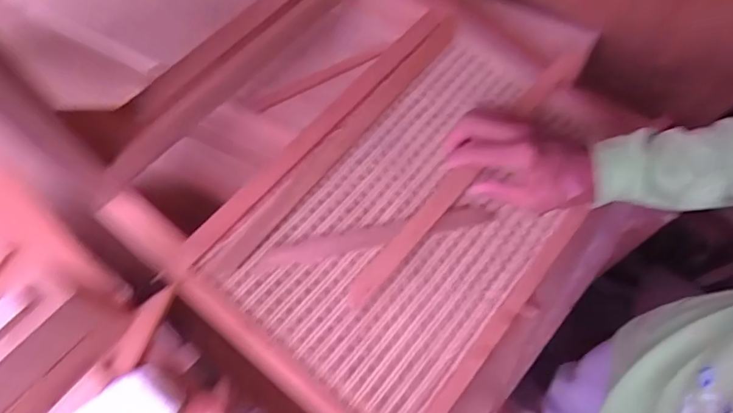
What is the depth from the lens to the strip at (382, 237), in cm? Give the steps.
Edge pixels: (257, 265), (492, 213)
Real span across the line of sight ~ 25.7 cm
Apparent span = sqrt((492 - 257)**2 + (265 - 213)**2) = 241 px
Focal length ~ 480 px
Distance from the camera = focal length * real span / apparent span = 480 * 25.7 / 241 = 51.2 cm
